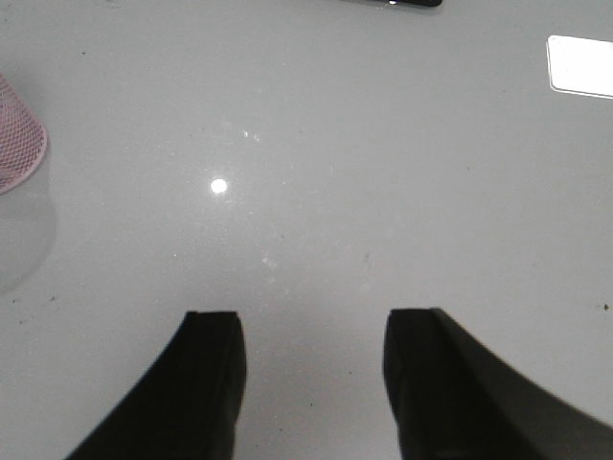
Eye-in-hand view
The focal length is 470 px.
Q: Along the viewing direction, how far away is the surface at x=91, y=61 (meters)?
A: 0.394 meters or so.
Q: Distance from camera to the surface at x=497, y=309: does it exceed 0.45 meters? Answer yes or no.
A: No.
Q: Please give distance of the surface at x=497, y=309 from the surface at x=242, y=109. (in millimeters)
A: Straight line: 233 millimeters.
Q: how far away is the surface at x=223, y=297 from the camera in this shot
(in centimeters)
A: 29.8 centimeters, roughly.
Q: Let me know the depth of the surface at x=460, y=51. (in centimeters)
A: Depth: 40.3 centimeters.
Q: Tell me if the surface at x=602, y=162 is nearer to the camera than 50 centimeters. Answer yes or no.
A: Yes.
